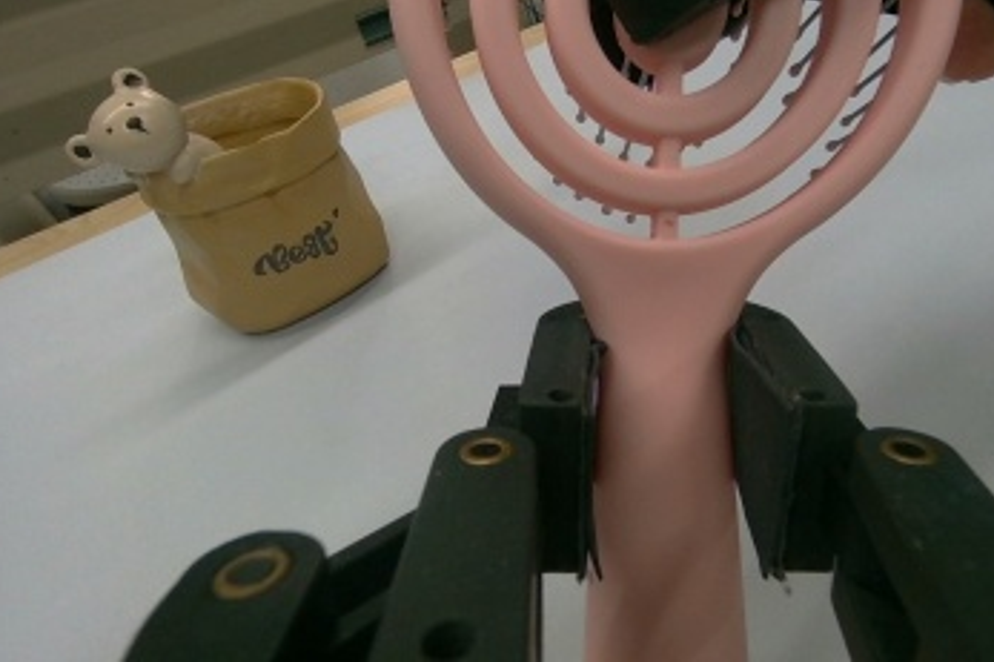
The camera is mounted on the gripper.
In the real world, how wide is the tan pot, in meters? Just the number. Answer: 0.07
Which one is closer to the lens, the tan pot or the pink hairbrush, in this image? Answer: pink hairbrush
